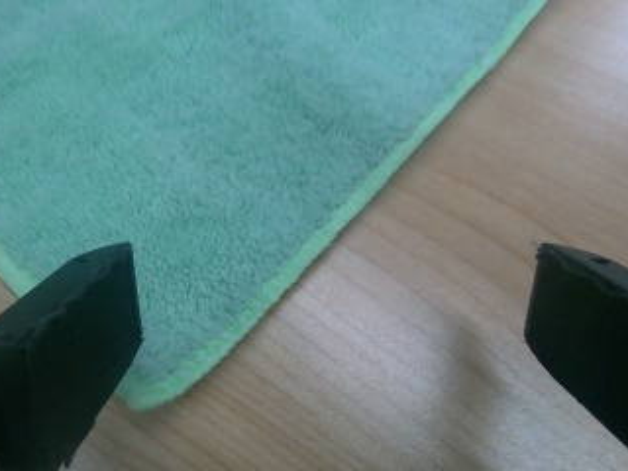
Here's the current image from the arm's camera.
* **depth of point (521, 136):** 5.9 inches
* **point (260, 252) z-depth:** 5.0 inches
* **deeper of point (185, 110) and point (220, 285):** Point (185, 110)
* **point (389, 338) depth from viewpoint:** 4.6 inches
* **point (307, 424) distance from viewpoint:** 4.2 inches
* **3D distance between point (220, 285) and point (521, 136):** 4.4 inches
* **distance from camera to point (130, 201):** 5.3 inches
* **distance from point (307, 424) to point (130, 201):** 3.4 inches
